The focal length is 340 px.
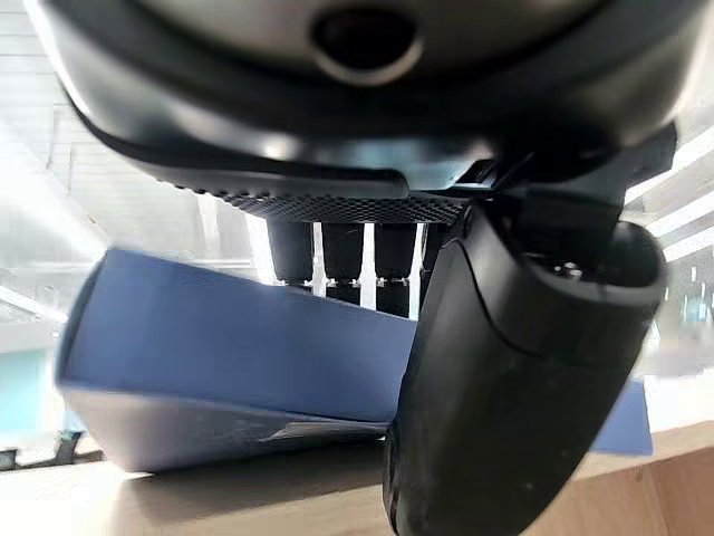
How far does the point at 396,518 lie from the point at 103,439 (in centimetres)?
9.1

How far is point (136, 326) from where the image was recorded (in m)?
0.081

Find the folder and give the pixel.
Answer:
[223,359]

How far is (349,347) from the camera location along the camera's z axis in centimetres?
10.5

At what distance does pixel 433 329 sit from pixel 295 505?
7.1 cm

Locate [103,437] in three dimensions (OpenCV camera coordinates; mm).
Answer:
(-81, 47, 102)

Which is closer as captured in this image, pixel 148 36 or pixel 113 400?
pixel 148 36

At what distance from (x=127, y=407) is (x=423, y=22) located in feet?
0.321

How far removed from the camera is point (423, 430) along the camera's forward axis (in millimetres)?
71

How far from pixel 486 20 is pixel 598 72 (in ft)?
0.053

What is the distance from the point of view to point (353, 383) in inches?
3.97

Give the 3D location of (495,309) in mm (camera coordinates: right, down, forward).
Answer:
(20, 5, 54)

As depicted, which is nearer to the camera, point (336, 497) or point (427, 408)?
point (427, 408)

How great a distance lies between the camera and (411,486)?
76 mm

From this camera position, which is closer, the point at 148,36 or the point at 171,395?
the point at 148,36

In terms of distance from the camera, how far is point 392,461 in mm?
85

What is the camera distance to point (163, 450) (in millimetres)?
117

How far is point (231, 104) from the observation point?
4.8cm
